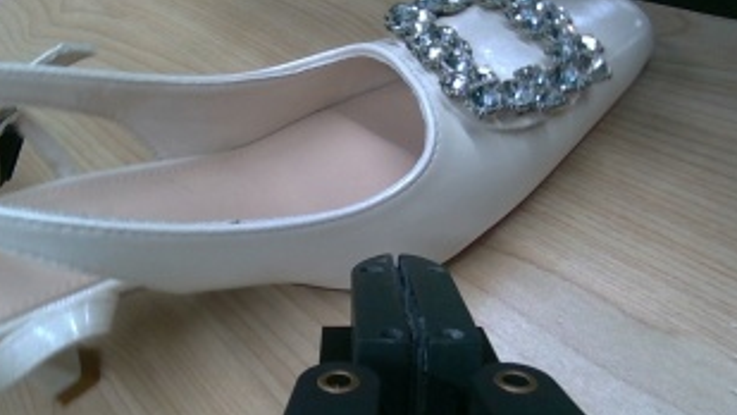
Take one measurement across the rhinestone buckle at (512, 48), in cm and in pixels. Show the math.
Real size ~ 4.3 cm
Endpoints: (424, 62), (591, 36)
Apparent size = sqrt((591 - 424)**2 + (62 - 36)**2) = 169 px
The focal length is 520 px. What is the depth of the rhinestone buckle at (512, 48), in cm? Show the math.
Depth = focal length * real size / apparent size = 520 * 4.3 / 169 = 13.2 cm
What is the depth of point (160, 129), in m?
0.15
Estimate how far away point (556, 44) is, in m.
0.13
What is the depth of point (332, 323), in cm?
15.4
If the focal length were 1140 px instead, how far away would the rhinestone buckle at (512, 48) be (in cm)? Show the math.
Depth = focal length * real size / apparent size = 1140 * 4.3 / 169 = 29.0 cm
